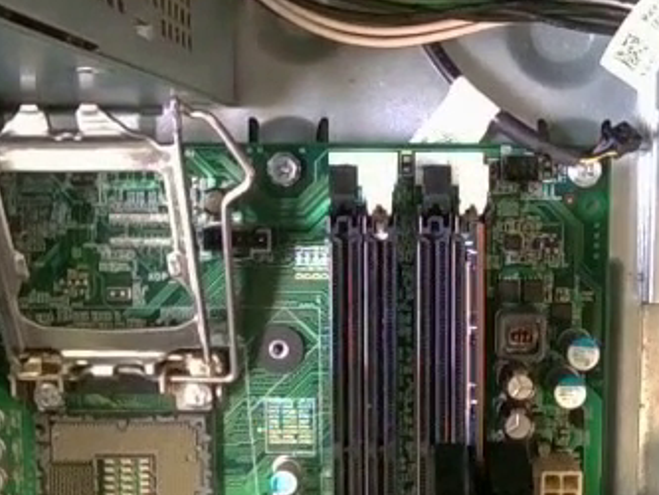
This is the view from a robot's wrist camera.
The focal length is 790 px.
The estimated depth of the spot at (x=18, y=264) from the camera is 18 cm.
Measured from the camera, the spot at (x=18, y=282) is 18 cm away.
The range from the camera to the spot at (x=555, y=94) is 19 cm.
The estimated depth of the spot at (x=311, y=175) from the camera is 19 cm.
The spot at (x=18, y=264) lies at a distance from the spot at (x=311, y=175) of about 7 cm.
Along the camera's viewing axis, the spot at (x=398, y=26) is 18 cm out.
